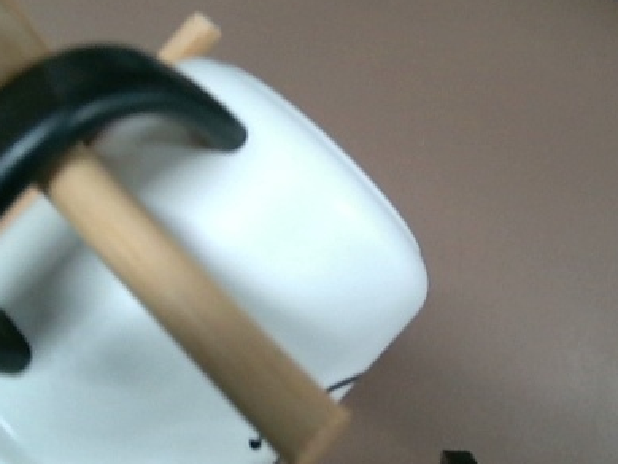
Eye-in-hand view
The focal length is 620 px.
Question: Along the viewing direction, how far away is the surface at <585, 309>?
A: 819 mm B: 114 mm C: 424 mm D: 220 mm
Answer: C: 424 mm

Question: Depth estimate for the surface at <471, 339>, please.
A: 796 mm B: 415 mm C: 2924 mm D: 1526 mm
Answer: B: 415 mm

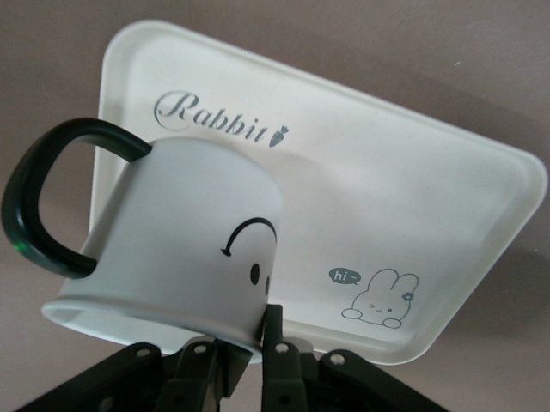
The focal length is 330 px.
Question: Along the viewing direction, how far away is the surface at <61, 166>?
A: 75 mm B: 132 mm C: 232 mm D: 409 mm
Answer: C: 232 mm

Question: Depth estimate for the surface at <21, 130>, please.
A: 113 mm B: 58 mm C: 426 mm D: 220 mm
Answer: D: 220 mm

